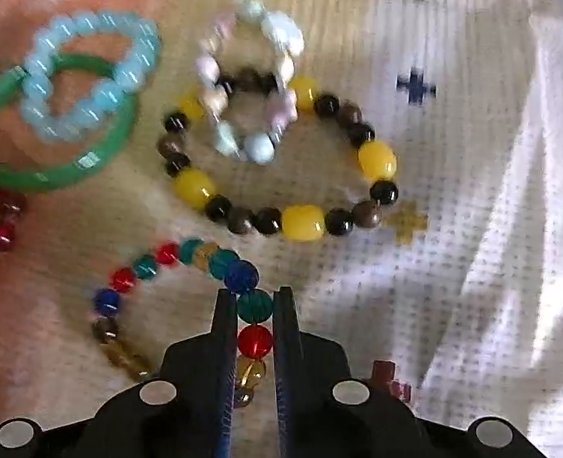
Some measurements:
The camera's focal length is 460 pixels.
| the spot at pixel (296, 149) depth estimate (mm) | 164 |
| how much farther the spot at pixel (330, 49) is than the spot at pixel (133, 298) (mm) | 27 |
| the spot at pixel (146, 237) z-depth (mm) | 157 |
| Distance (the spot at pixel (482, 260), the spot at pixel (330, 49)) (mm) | 102 |
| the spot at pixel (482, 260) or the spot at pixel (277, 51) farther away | spot at pixel (277, 51) |
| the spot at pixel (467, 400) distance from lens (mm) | 133 |
